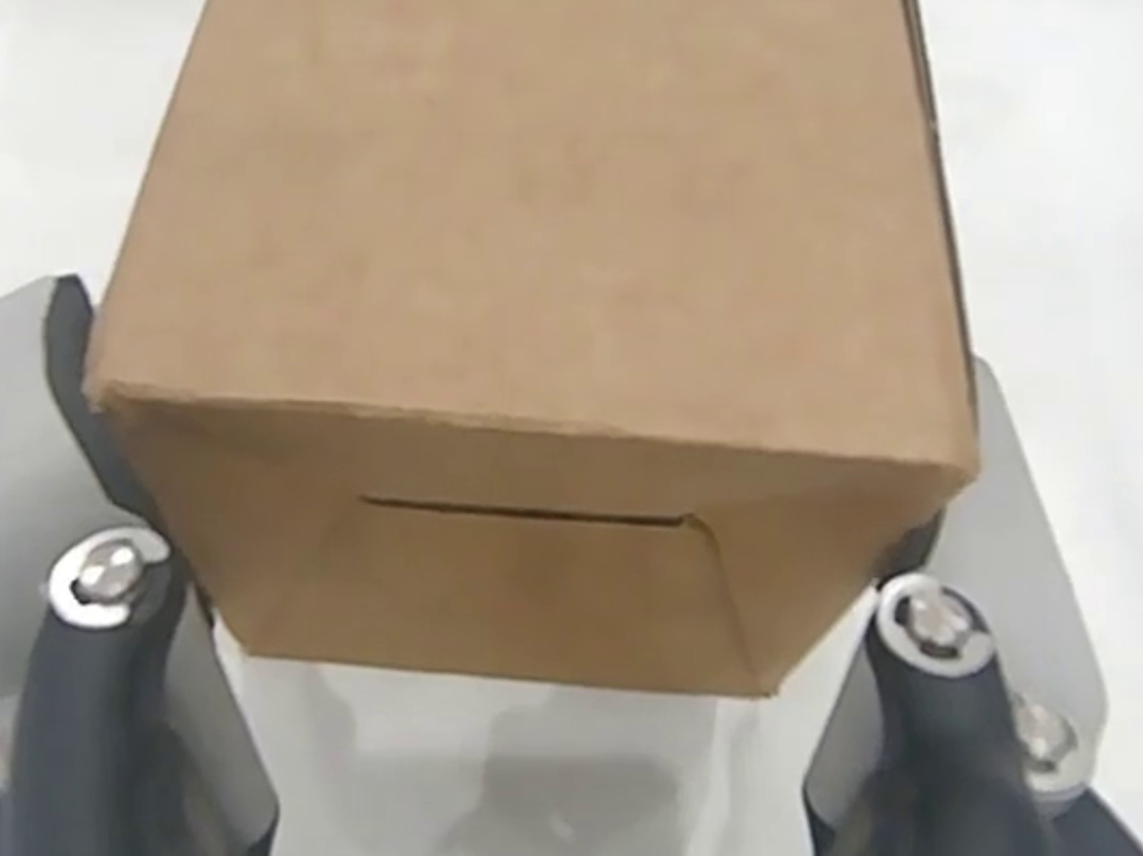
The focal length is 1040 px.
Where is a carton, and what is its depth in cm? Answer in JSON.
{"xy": [553, 171], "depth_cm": 9.9}
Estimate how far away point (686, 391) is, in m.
0.088
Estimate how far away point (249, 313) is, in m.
0.089
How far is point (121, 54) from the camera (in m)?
0.221
